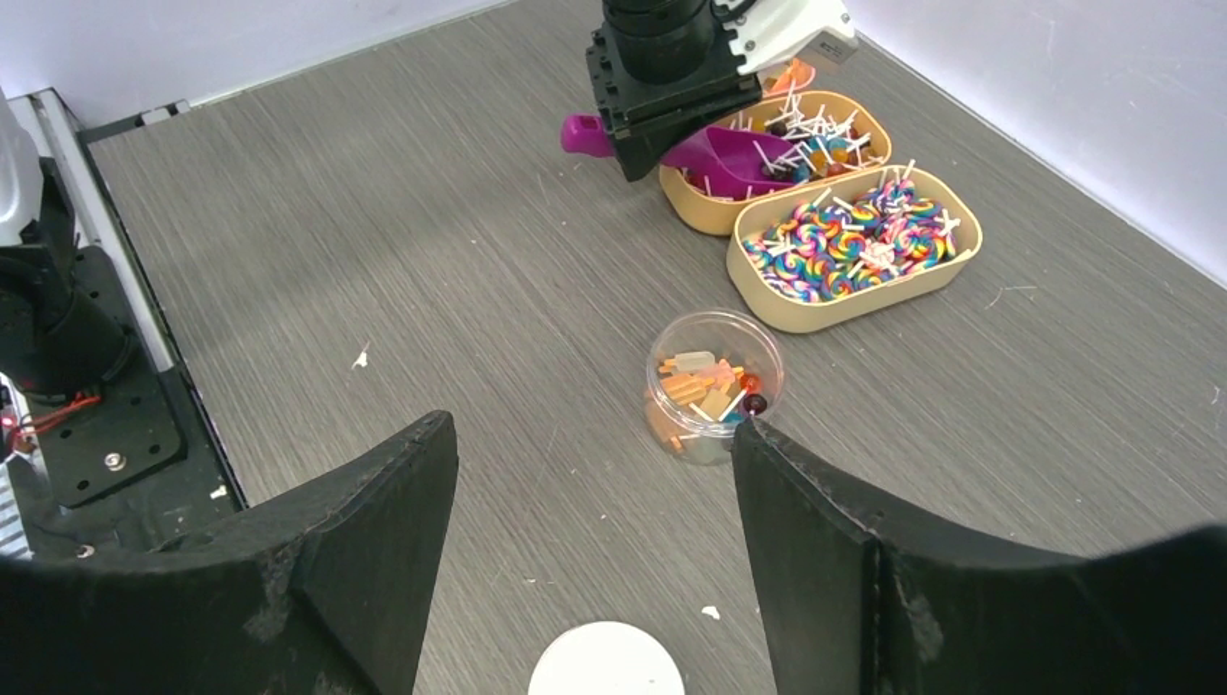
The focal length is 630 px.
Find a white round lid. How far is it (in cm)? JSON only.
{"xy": [606, 659], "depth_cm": 33.2}
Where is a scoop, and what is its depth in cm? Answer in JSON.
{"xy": [718, 152], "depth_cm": 49.5}
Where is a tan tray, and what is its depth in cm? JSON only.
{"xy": [795, 317], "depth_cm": 43.9}
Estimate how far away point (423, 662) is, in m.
0.336
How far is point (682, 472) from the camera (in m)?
0.401
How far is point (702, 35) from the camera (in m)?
0.352
